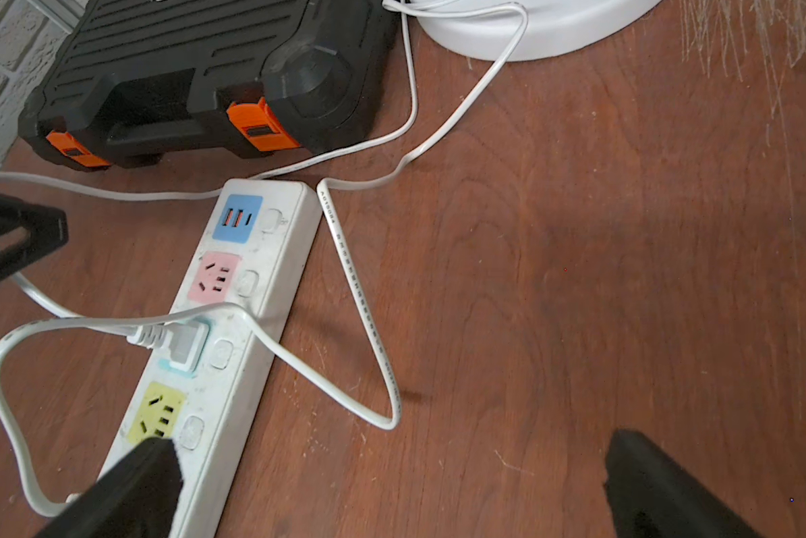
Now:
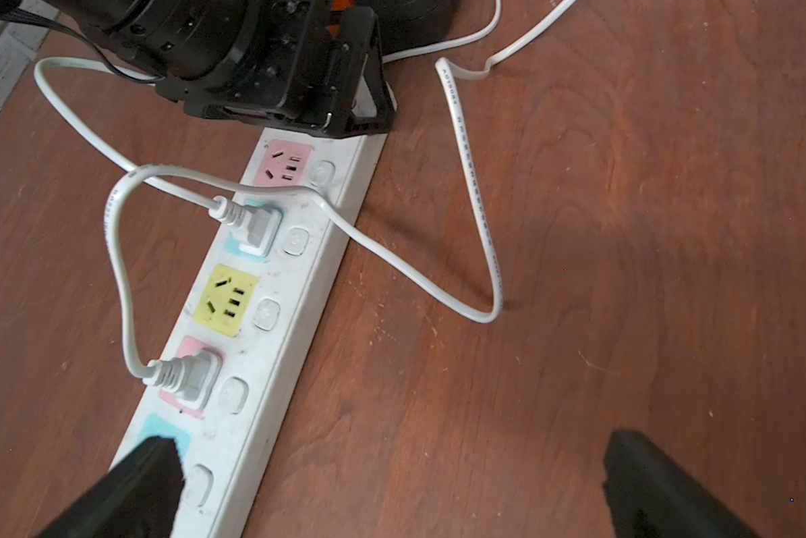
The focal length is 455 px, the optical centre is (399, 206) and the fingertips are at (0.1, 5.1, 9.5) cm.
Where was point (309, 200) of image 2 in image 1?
[233, 312]
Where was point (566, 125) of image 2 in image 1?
[477, 218]
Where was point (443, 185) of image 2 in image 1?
[368, 285]
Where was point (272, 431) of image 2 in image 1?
out of view
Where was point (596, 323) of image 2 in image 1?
[511, 421]
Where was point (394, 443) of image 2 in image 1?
out of view
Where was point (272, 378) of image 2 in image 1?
[194, 500]
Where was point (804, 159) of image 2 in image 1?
[685, 241]
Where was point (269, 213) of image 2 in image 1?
[195, 328]
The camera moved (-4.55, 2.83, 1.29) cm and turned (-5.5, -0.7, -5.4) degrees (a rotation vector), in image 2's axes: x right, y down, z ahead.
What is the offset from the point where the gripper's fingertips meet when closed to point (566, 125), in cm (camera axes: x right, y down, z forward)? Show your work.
Match in image 1: (477, 218)
Lens distortion: small
Without the rotation = (477, 218) rotated by (5.5, 0.7, 5.4) degrees = (483, 182)
Disparity in x = 483 - 566 = -83 px
Pixels from centre = 483 - 399 = 84 px
Depth = (focal length * move right - pixels from centre * move ahead) / disparity = (455 * (-4.55) - 84 * 1.29) / (-83) = (-2070.25 - 108.36) / (-83) = -2178.61 / (-83) = 26.2 cm
Right of the camera: about 9.7 cm
Down from the camera: about -4.3 cm
Offset = (right, down, depth) - fingertips = (9.7, -4.3, 26.2) - (0.1, 5.1, 9.5) = (9.6, -9.4, 16.7) cm
Would closing now pinch that exact spot? no
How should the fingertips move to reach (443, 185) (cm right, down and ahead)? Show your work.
Match in image 1: (368, 285)
Lens distortion: small
Without the rotation = (368, 285) rotated by (5.5, 0.7, 5.4) degrees = (369, 238)
Disparity in x = 369 - 443 = -74 px
Pixels from centre = 369 - 399 = -30 px
Depth = (focal length * move right - pixels from centre * move ahead) / disparity = (455 * (-4.55) - (-30) * 1.29) / (-74) = (-2070.25 - (-38.7)) / (-74) = -2031.55 / (-74) = 27.5 cm
Right of the camera: about 2.7 cm
Down from the camera: about -1.1 cm
Offset = (right, down, depth) - fingertips = (2.7, -1.1, 27.5) - (0.1, 5.1, 9.5) = (2.6, -6.2, 18.0) cm
Would closing now pinch that exact spot? no
